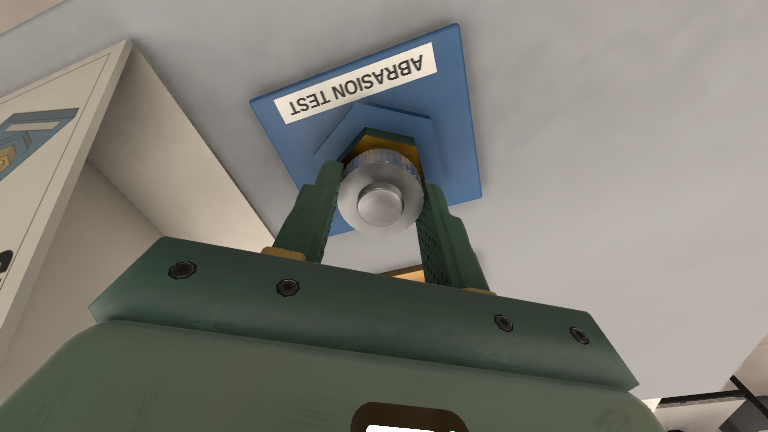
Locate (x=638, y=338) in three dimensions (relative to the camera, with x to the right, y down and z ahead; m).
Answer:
(0.285, 0.137, 0.306)

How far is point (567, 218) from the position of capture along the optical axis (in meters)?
0.213

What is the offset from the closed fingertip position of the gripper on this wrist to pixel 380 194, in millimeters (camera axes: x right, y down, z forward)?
(0, 5, -22)

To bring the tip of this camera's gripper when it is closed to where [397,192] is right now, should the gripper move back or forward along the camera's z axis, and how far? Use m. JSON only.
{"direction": "back", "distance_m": 0.021}

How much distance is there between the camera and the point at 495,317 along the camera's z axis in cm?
6.6

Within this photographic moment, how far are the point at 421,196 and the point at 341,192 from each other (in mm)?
40

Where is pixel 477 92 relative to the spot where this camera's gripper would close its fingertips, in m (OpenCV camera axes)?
(0.057, -0.058, 0.010)

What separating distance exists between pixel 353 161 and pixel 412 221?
44mm

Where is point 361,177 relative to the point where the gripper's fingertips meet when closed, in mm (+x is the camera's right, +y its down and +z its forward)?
(-9, -3, -20)

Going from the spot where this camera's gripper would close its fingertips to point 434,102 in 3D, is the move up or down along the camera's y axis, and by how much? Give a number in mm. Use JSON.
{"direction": "up", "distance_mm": 48}

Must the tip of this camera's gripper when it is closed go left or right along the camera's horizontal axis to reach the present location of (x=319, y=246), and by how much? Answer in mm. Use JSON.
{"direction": "left", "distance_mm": 19}

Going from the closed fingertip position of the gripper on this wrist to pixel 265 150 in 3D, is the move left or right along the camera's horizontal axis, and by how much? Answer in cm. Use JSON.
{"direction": "left", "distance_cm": 7.8}

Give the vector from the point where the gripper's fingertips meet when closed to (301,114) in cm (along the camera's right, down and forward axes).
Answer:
(-4.6, -4.3, 0.6)

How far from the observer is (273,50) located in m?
0.150

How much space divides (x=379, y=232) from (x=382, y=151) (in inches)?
1.72

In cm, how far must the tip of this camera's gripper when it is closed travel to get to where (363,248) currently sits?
9.3

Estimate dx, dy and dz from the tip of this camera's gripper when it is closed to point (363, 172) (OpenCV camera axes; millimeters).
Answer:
(-8, -5, -22)

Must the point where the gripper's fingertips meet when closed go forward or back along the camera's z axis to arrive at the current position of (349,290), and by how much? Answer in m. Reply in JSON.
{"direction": "back", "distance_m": 0.090}

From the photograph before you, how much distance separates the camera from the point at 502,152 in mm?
183

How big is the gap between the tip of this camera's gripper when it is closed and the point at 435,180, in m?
0.041
